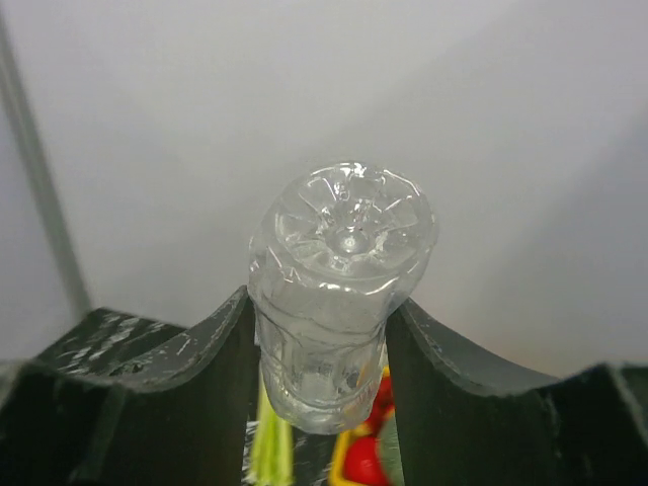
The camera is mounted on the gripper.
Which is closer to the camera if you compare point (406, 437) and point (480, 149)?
Point (406, 437), it seems.
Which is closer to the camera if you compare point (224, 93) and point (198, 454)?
Point (198, 454), it seems.
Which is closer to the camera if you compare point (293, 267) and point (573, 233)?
Point (293, 267), it seems.
